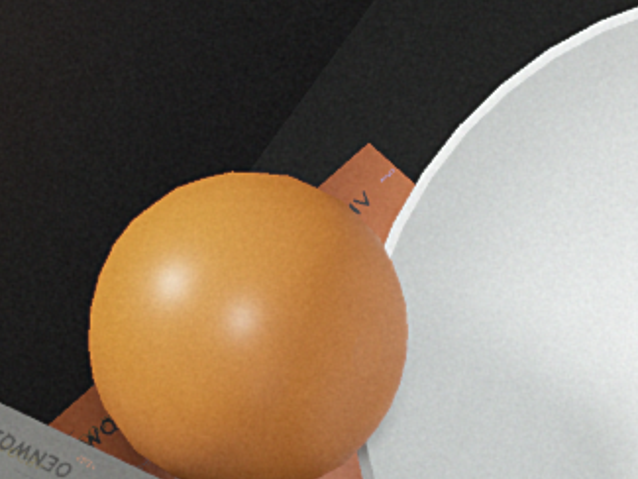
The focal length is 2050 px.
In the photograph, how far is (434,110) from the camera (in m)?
0.725

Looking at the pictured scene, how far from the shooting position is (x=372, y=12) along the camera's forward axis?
75.8 cm

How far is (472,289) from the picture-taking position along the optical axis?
503 mm

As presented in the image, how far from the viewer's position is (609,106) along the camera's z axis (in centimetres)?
49.6

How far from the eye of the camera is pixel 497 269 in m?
0.505

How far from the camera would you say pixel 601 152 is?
19.71 inches

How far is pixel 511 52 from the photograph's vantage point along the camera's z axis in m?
0.737
